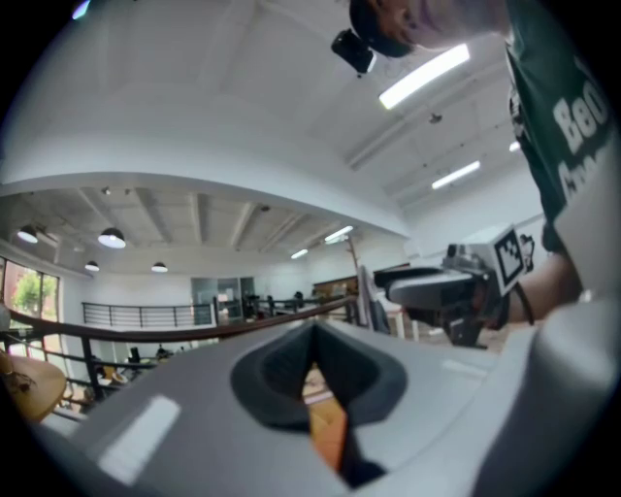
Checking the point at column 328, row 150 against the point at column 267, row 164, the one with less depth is the point at column 267, row 164.
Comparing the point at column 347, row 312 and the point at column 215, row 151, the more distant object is the point at column 347, row 312.
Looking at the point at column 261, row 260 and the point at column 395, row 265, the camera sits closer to the point at column 395, row 265.
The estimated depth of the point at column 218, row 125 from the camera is 116 centimetres.
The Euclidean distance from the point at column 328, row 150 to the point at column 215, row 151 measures 196 centimetres.
